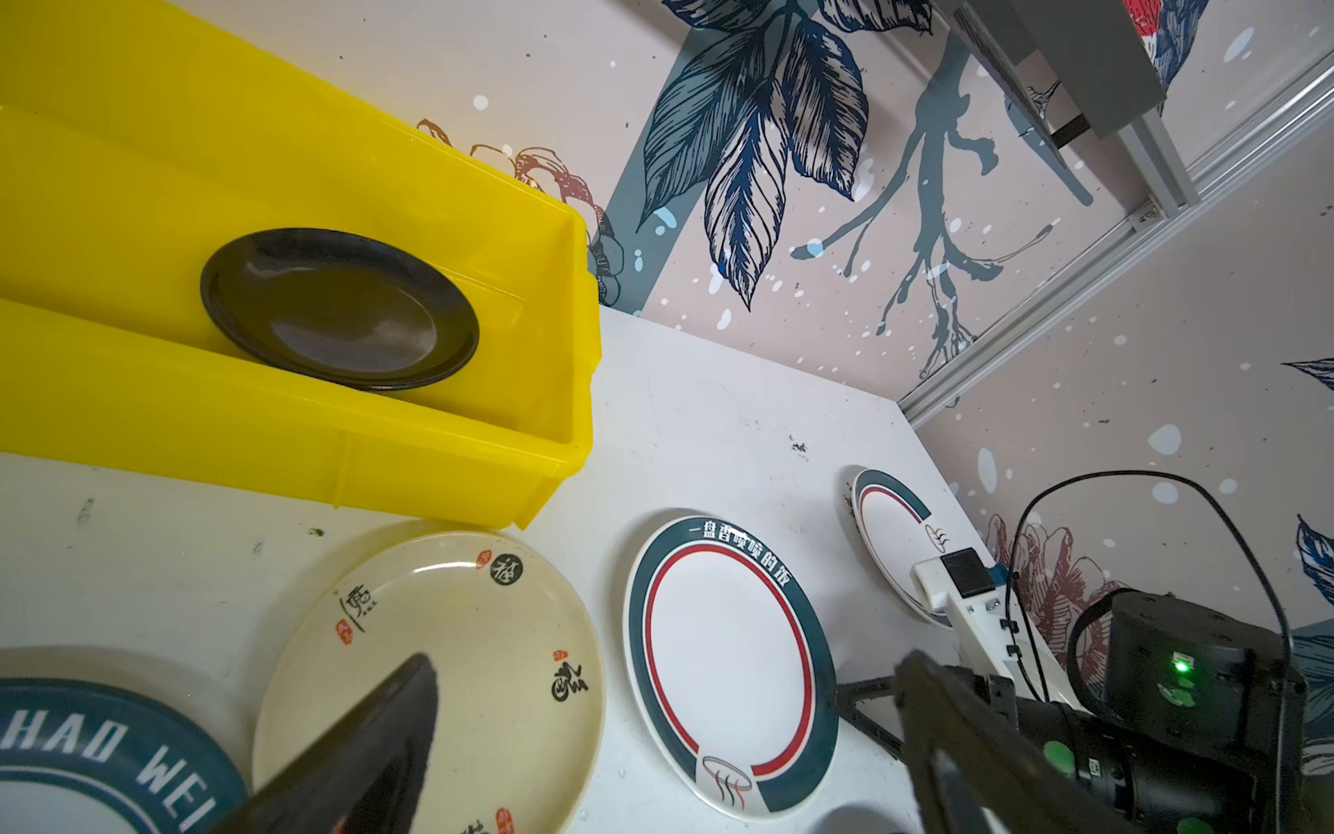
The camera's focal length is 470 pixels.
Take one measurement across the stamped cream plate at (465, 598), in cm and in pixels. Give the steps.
Actual size ≈ 15.2 cm
Edge pixels: (293, 634), (601, 728)
Size in pixels = √((601 − 293)² + (728 − 634)²) = 322 px
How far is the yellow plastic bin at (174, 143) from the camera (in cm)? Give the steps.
Actual size ≈ 24.7 cm
Edge pixels: (253, 489), (319, 80)
Size in pixels = √((319 − 253)² + (489 − 80)²) = 414 px
Distance from the camera = focal length × actual size ÷ size in pixels = 470 × 24.7 ÷ 414 = 28.0 cm
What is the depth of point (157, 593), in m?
0.200
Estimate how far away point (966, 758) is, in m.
0.074
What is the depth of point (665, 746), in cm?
26.3
